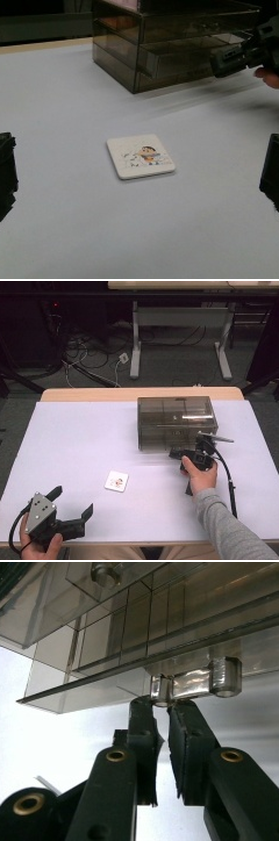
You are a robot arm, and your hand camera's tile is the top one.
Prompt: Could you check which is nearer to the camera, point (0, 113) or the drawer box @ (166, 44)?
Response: point (0, 113)

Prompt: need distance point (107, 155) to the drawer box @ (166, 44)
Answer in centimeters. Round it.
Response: 18 centimeters

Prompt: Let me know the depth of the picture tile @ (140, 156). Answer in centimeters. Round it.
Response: 25 centimeters

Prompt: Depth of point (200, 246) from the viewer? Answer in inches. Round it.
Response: 8 inches

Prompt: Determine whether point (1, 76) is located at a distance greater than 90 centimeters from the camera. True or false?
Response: false

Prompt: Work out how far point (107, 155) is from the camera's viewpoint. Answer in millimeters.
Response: 256 millimeters

